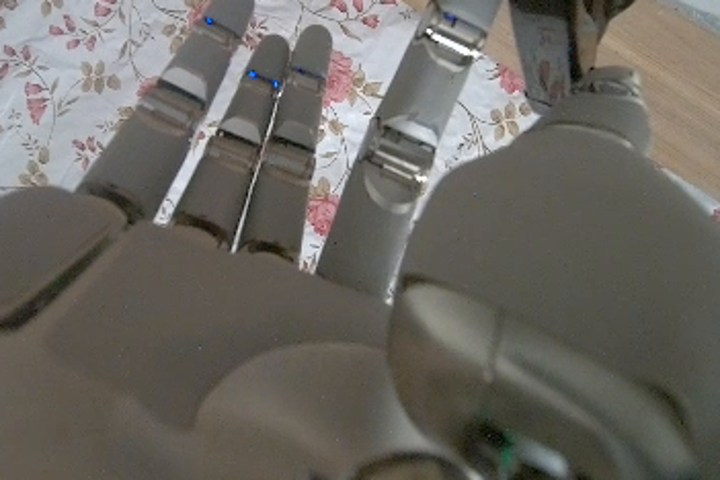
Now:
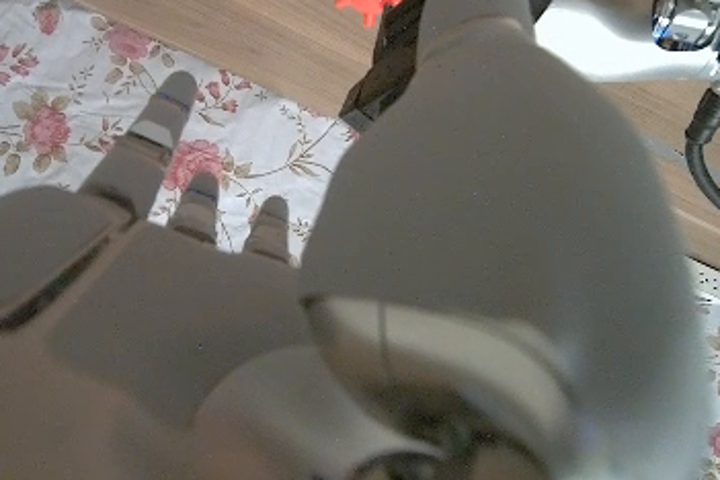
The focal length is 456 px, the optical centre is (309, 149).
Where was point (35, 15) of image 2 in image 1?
out of view
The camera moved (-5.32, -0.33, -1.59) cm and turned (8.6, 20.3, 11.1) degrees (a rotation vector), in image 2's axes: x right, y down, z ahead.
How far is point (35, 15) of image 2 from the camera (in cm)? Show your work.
Same point in image 1: out of view, so can't triangulate
Depth ~ 62.6 cm
